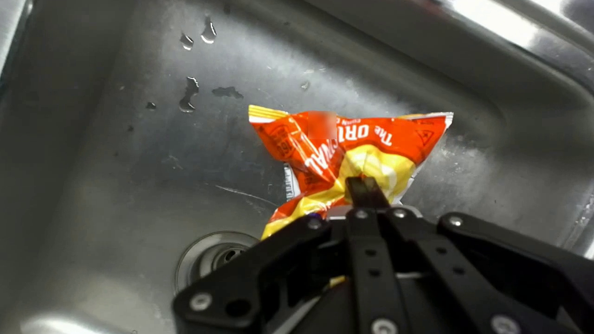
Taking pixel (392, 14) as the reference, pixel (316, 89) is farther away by 9.3 cm.
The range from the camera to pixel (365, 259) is 9.1 cm.
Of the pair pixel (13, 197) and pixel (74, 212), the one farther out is pixel (74, 212).
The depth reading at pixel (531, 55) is 20.1 cm.
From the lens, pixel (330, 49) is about 31.2 cm away.
